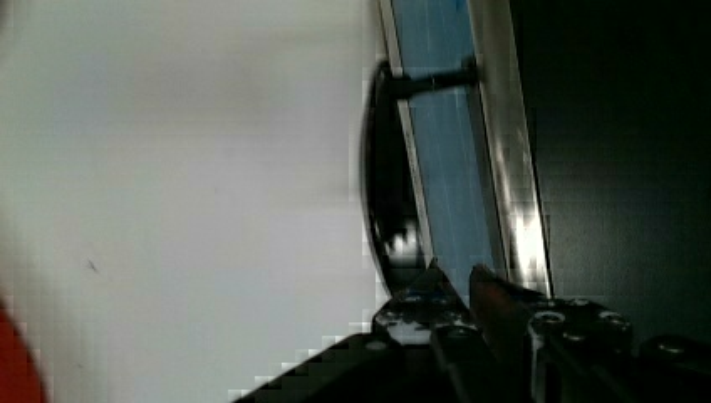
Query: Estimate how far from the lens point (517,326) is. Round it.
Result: Roughly 13 cm from the viewpoint.
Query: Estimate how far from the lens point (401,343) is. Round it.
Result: Roughly 11 cm from the viewpoint.
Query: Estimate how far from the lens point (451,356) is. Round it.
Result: Roughly 10 cm from the viewpoint.
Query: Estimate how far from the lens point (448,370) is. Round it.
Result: Roughly 9 cm from the viewpoint.
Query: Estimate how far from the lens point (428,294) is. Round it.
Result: Roughly 14 cm from the viewpoint.
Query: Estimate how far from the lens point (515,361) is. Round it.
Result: Roughly 12 cm from the viewpoint.
